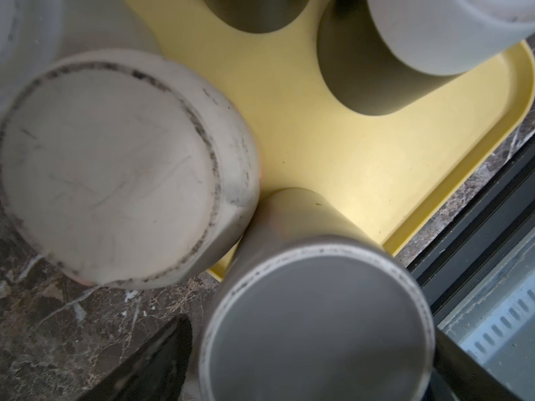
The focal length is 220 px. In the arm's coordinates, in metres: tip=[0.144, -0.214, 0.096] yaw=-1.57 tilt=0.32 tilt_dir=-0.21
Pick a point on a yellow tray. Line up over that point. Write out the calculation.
Yellow tray: pixel (387, 166)
Spot straight below the gripper: (297, 330)
Gap right in the image ≈ 0.078 m
Gap up in the image ≈ 0.062 m
Image right, in the arm's axes = (cos(yaw), sin(yaw)) = (cos(-1.57), sin(-1.57)) = (0.001, -1.000)
Image up, in the arm's axes = (-sin(yaw), cos(yaw)) = (1.000, 0.001)
Move = gap right × image right + gap up × image up = 0.078 × (0.001, -1.000) + 0.062 × (1.000, 0.001) = (0.062, -0.078) m
Target = tip + move = (0.144, -0.214) + (0.062, -0.078) = (0.206, -0.292) m
Distance to move = √(0.062² + (-0.078)²) = 0.100 m
Already lined up (within 0.02 m)? 0.100 ≥ 0.02, so no
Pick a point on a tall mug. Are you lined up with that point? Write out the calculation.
Tall mug: pixel (394, 47)
Spot straight below the gripper: (297, 330)
Gap right in the image ≈ 0.042 m
Gap up in the image ≈ 0.109 m
Image right, in the arm's axes = (cos(yaw), sin(yaw)) = (cos(-1.57), sin(-1.57)) = (0.001, -1.000)
Image up, in the arm's axes = (-sin(yaw), cos(yaw)) = (1.000, 0.001)
Move = gap right × image right + gap up × image up = 0.042 × (0.001, -1.000) + 0.109 × (1.000, 0.001) = (0.109, -0.042) m
Target = tip + move = (0.144, -0.214) + (0.109, -0.042) = (0.253, -0.256) m
Distance to move = √(0.109² + (-0.042)²) = 0.117 m
Lined up (within 0.02 m)? 0.117 ≥ 0.02, so no
